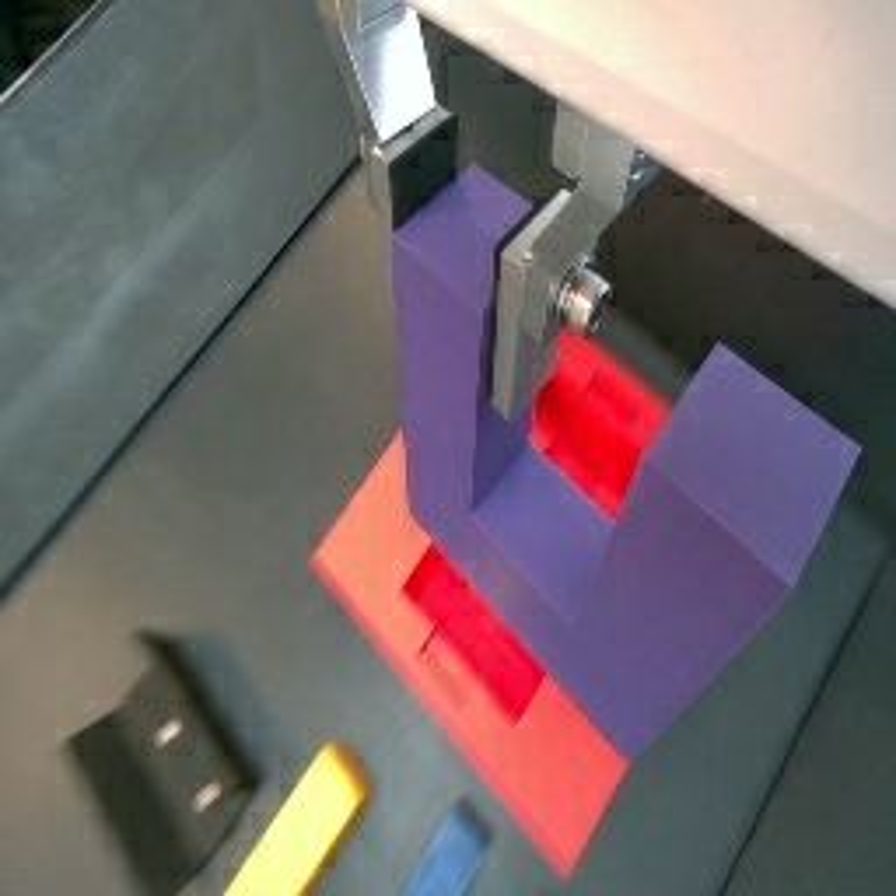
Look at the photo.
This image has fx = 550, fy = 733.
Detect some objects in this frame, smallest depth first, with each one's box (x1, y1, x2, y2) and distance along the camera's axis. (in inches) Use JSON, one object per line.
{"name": "red rectangular base", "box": [312, 438, 626, 875], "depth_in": 13.6}
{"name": "blue block", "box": [402, 802, 490, 896], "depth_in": 14.0}
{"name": "yellow block", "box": [224, 746, 368, 896], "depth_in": 14.5}
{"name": "black metal bracket", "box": [66, 634, 259, 896], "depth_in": 16.5}

